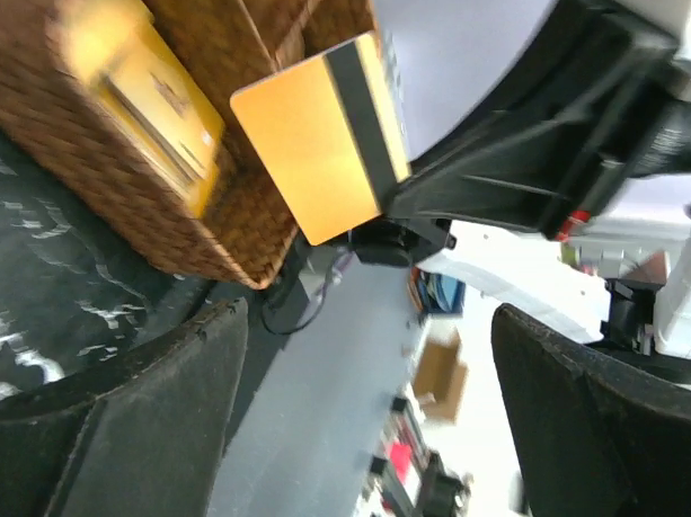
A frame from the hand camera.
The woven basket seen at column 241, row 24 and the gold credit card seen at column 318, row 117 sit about 13.6 centimeters from each other.
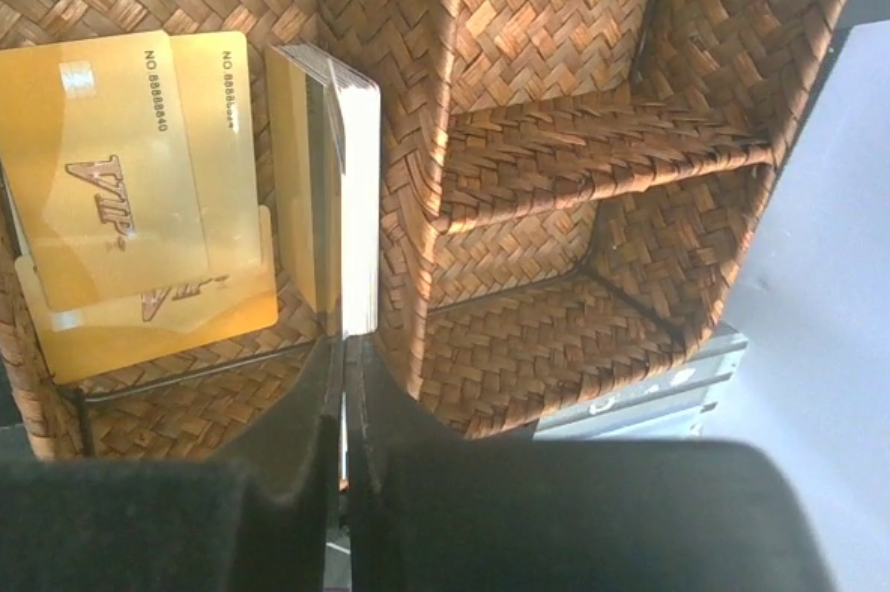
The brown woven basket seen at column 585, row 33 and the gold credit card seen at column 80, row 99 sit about 19.8 centimeters from each other.
